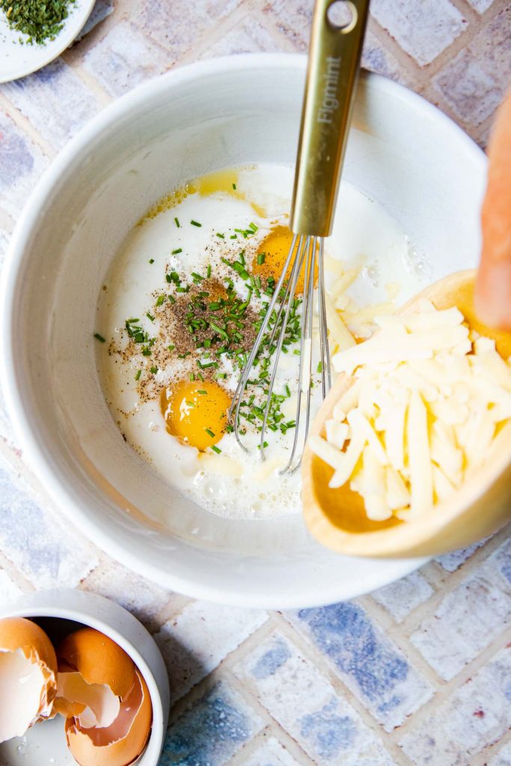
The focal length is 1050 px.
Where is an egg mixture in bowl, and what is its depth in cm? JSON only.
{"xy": [216, 326], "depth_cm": 54.3}
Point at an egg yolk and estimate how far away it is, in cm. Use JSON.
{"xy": [195, 412], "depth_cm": 55.0}
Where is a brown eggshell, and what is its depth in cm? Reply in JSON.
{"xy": [97, 660], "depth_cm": 53.6}
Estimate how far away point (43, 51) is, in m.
0.544
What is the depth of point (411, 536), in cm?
44.4
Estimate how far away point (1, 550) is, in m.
0.573
